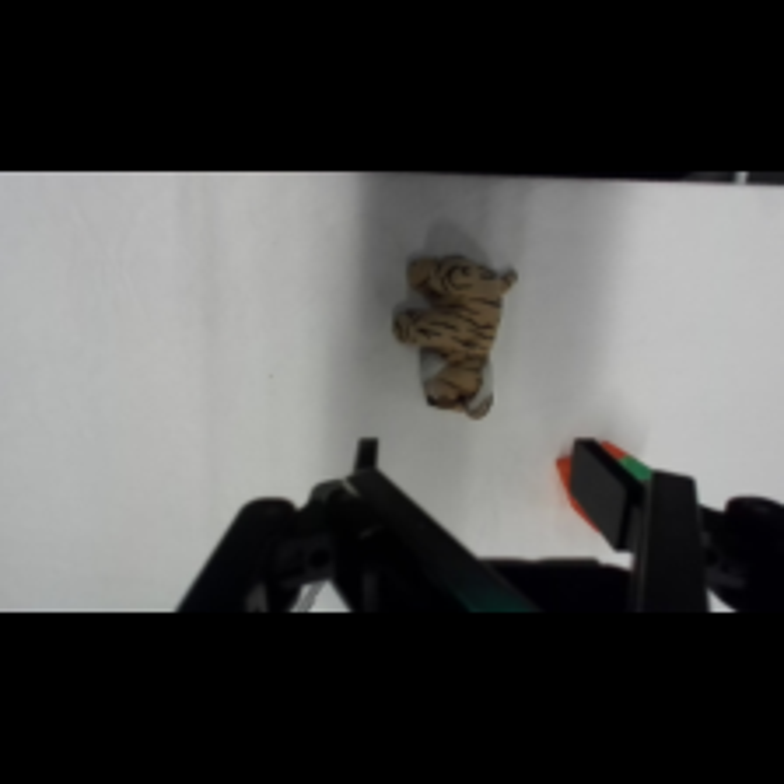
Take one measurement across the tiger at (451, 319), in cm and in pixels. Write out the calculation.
Actual size ~ 12.2 cm
Endpoints: (435, 403), (463, 259)
Size in pixels = sqrt((463 - 435)**2 + (403 - 259)**2) = 147 px
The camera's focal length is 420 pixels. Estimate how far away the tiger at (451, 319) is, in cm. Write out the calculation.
Depth = focal length * actual size / size in pixels = 420 * 12.2 / 147 = 34.9 cm
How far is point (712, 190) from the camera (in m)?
0.38
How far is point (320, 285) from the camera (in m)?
0.38
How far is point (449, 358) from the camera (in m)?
0.35
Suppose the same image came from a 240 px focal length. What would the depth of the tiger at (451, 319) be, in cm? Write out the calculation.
Depth = focal length * actual size / size in pixels = 240 * 12.2 / 147 = 19.9 cm
